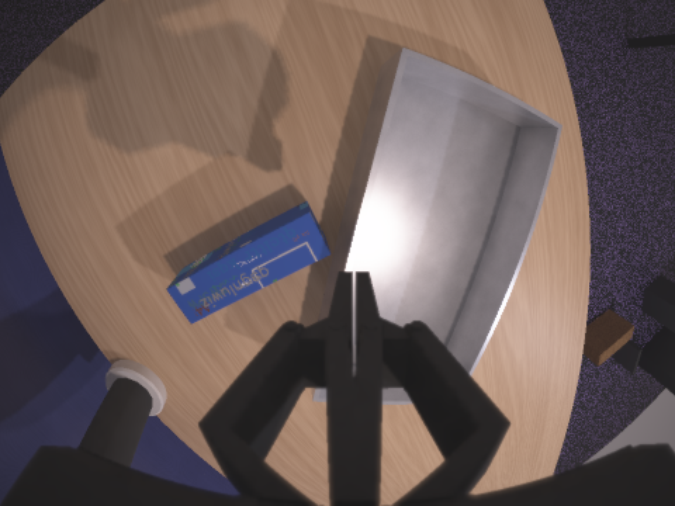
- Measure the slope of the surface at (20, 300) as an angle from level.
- 90°
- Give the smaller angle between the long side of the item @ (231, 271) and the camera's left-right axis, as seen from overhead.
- 25°
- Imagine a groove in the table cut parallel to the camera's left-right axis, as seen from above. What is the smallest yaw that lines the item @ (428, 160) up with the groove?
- 77°
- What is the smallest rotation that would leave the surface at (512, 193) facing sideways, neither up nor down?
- 1°
